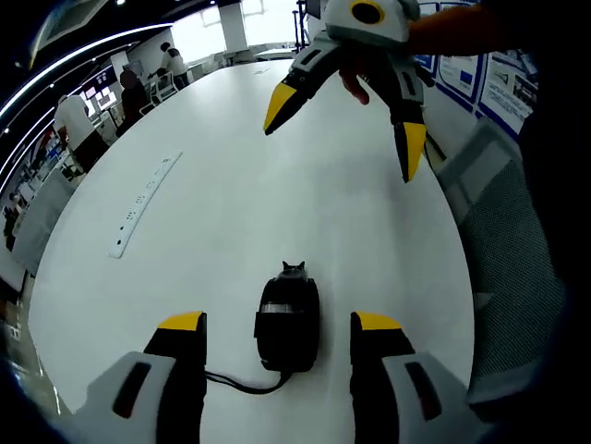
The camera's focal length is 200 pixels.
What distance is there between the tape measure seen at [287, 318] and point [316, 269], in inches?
4.2 in
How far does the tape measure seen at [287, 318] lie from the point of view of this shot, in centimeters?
11.9 cm
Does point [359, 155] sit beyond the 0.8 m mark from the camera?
no
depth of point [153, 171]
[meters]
0.377 m
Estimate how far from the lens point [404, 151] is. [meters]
0.122 m
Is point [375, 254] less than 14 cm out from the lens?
no
